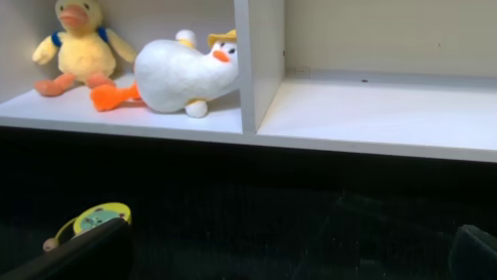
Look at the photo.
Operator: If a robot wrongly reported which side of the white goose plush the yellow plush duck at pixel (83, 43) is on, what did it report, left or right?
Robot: right
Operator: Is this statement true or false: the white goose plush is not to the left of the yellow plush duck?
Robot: true
